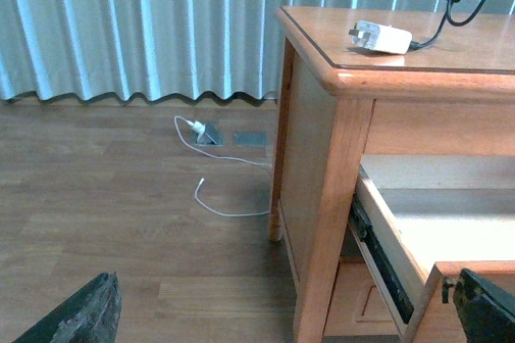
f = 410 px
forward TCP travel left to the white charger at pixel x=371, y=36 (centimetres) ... 34.8
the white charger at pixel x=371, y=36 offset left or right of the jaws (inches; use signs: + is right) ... 4.7
